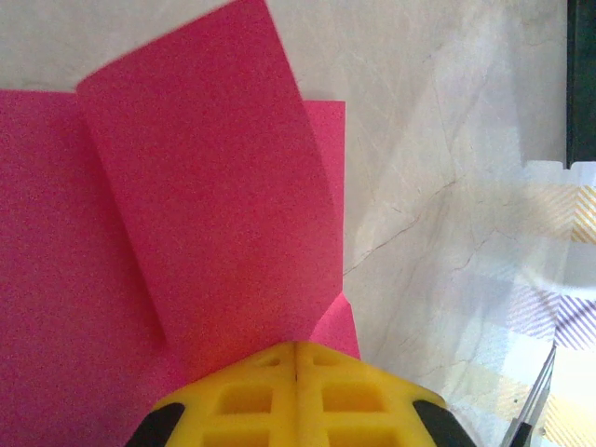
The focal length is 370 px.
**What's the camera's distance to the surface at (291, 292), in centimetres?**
~8.5 cm

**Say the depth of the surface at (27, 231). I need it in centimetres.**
~5.1 cm

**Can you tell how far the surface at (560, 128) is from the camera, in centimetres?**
~34.2 cm

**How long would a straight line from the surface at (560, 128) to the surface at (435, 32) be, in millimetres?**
~293 mm

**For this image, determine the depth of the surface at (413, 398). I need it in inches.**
~2.5 in

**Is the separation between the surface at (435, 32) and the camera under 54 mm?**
No

